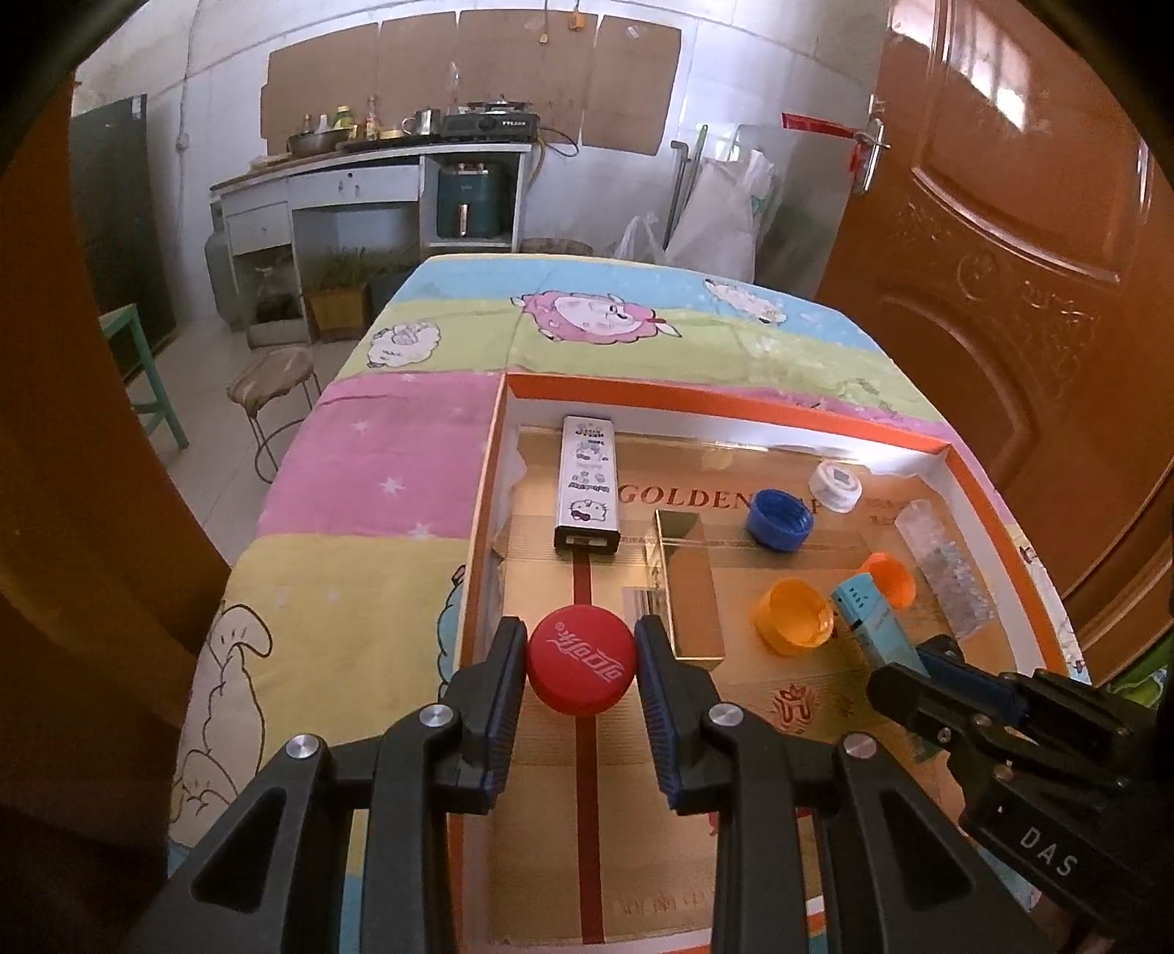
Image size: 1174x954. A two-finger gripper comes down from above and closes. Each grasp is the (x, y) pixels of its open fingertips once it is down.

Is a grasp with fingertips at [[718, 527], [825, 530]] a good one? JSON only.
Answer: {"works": true}

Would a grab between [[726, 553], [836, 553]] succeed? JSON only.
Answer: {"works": false, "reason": "slips"}

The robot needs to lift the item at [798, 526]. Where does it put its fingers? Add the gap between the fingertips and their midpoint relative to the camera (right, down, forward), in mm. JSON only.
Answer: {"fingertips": [[728, 495], [820, 557]], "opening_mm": 53, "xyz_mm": [88, 6, 195]}

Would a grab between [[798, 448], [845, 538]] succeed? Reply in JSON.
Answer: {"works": false, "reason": "blocked"}

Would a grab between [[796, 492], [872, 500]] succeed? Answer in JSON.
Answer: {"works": true}

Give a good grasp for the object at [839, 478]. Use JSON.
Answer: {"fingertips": [[798, 499], [866, 482]]}

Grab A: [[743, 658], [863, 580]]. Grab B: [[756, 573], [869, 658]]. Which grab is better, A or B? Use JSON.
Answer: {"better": "A", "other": "blocked"}

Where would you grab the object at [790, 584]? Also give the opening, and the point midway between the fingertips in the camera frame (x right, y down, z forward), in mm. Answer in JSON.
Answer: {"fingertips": [[788, 574], [803, 672]], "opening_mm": 45, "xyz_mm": [84, 42, 160]}

